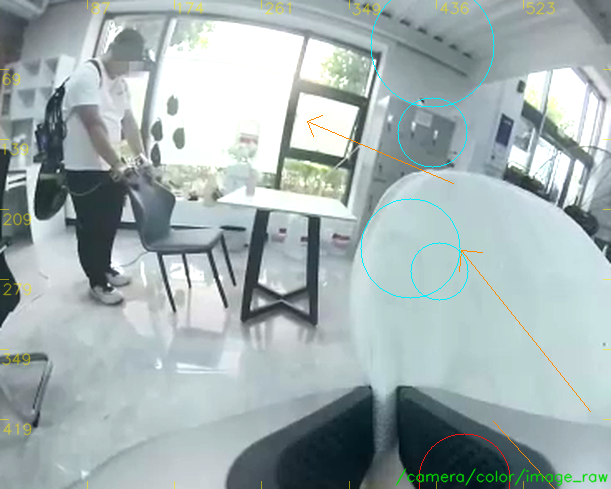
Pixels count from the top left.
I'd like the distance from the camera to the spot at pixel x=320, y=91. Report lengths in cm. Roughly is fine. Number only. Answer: 353
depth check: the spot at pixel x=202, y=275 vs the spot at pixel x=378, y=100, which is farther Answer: spot at pixel x=378, y=100
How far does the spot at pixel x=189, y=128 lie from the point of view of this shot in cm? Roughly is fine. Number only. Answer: 352
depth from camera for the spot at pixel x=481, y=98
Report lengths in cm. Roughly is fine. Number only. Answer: 332
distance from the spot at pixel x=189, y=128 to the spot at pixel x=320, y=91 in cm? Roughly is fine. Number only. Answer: 193
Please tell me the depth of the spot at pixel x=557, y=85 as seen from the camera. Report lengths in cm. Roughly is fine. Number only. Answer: 345
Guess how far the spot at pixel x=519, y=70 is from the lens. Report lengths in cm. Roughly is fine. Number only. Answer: 223
